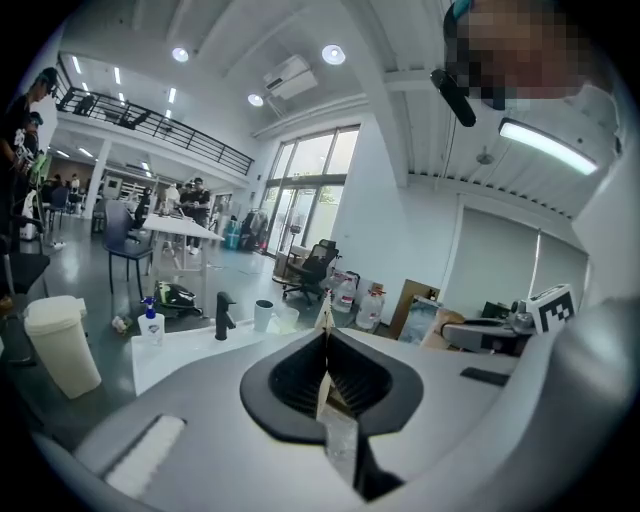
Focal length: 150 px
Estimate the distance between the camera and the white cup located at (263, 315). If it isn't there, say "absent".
1.8ft
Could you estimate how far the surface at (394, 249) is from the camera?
8.2ft
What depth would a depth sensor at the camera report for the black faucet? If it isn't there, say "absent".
1.3ft
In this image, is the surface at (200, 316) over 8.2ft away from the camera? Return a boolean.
false
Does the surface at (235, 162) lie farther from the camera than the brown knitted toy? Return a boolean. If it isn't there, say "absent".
absent
